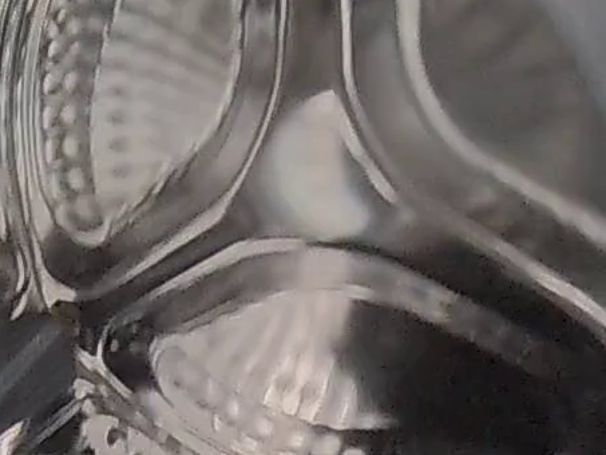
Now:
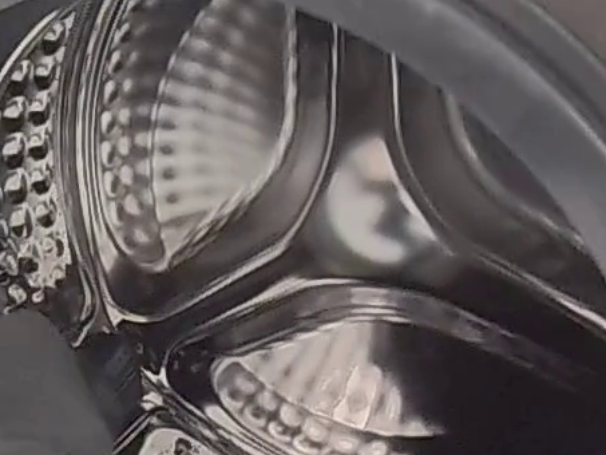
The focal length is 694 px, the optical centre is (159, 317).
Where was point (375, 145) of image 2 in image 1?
[326, 98]
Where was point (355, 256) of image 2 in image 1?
[303, 219]
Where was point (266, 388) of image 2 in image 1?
[211, 377]
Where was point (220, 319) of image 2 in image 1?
[159, 292]
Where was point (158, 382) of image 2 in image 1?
[93, 364]
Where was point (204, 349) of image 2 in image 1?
[143, 328]
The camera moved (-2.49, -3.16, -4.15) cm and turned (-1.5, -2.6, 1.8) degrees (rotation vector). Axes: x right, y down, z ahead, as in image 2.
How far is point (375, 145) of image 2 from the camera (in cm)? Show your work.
Match in image 1: (326, 98)
Lens distortion: too large to triangulate
Depth: about 40.7 cm
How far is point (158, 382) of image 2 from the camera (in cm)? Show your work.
Match in image 1: (93, 364)
Lens distortion: small
Corrected for the turn = (93, 364) rotated by (1.5, 2.6, -1.8) degrees = (126, 347)
Parallax in y = 347 - 382 = -35 px
Pixels from centre = 347 - 317 = 30 px
Depth = (focal length * move down - pixels from centre * move ahead) / parallax = (694 * (-3.16) - 30 * (-4.15)) / (-35) = (-2193.04 - (-124.5)) / (-35) = -2068.54 / (-35) = 59.1 cm
